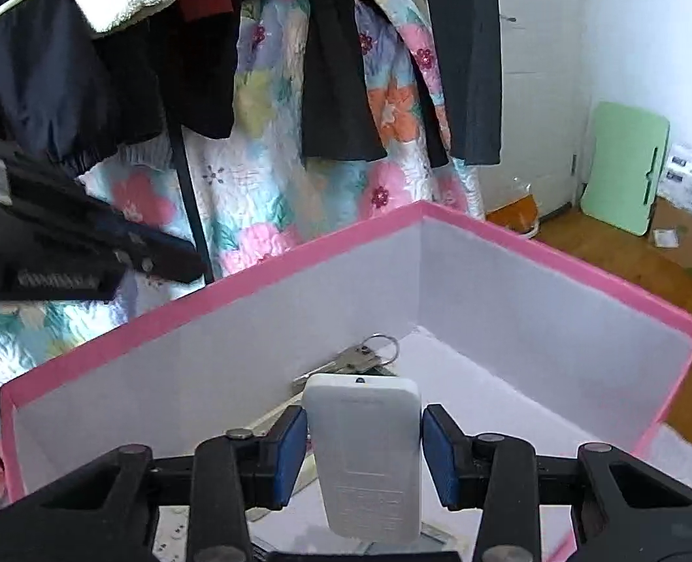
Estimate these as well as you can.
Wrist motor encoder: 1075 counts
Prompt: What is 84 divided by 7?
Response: 12

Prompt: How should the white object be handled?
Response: Grip it firmly but gently by its sides so it doesn't slip or get crushed.

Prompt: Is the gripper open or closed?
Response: Partly closed, around an object

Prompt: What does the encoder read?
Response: 1075 counts

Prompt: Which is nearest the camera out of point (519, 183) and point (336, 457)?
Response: Point (336, 457)

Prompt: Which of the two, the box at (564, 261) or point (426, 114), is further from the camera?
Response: Point (426, 114)

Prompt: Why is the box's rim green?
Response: It isn't; the rim is pink.

